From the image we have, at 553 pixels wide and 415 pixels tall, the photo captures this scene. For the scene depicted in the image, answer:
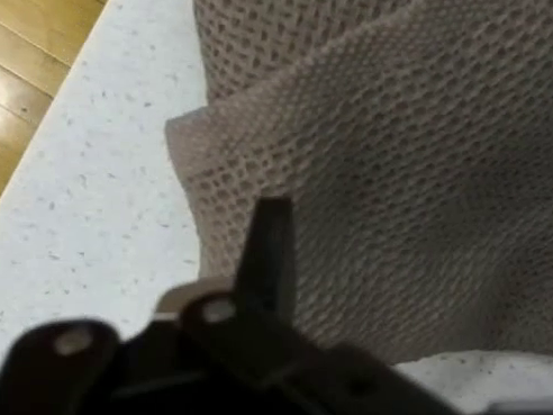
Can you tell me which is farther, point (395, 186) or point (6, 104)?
point (6, 104)

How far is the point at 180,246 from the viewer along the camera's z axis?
33.9 cm

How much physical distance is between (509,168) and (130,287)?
0.563 feet

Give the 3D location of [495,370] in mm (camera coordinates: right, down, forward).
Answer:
(91, 68, 341)

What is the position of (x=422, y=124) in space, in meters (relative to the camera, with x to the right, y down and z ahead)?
(0.042, -0.024, 0.235)

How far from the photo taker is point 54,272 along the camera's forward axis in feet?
1.166

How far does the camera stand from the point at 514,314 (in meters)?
0.303

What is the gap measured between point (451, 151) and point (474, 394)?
5.79 inches

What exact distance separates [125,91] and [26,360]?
0.215 metres

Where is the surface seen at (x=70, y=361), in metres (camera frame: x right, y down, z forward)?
(-0.025, 0.019, 0.106)

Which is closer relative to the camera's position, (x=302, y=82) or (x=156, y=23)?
(x=302, y=82)

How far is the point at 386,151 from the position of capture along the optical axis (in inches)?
9.44

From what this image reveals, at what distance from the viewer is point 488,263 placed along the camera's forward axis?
10.98 inches

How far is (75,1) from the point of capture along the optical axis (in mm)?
1209

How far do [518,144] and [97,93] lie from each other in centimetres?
15.8

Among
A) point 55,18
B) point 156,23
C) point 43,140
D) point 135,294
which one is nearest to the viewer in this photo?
point 156,23

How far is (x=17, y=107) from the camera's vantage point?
4.289 ft

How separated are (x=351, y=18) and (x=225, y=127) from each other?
0.158 feet

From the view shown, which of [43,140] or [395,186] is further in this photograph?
[43,140]

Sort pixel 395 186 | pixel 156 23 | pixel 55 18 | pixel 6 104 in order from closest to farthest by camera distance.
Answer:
pixel 395 186 < pixel 156 23 < pixel 55 18 < pixel 6 104

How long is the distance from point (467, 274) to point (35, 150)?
0.565 ft

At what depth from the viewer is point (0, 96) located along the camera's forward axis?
1.304 meters

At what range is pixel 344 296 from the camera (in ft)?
0.871
